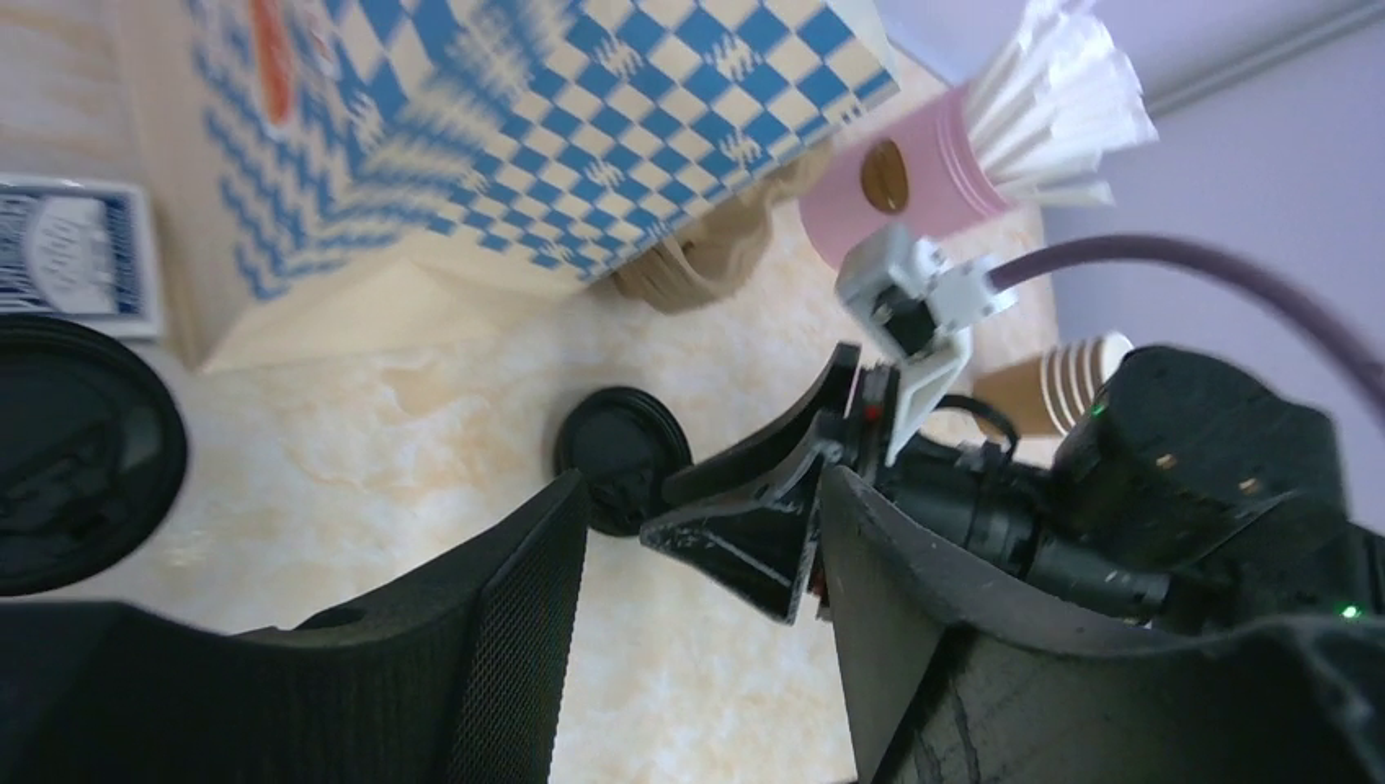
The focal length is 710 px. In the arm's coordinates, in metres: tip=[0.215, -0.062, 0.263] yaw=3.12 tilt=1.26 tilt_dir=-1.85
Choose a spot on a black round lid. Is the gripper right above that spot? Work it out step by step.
Black round lid: at (93, 436)
Spot straight below the gripper: (373, 552)
Offset right in the image ≈ -0.111 m
Offset up in the image ≈ 0.032 m
Image right, in the arm's axes = (cos(yaw), sin(yaw)) = (cos(3.12), sin(3.12)) = (-1.000, 0.022)
Image up, in the arm's axes = (-sin(yaw), cos(yaw)) = (-0.022, -1.000)
Move = offset right × image right + offset up × image up = -0.111 × (-1.000, 0.022) + 0.032 × (-0.022, -1.000) = (0.110, -0.034) m
New position = tip + move = (0.215, -0.062) + (0.110, -0.034) = (0.325, -0.096) m
Distance to move = √(0.110² + (-0.034)²) = 0.115 m
Lined up (within 0.02 m)? 0.115 ≥ 0.02, so no
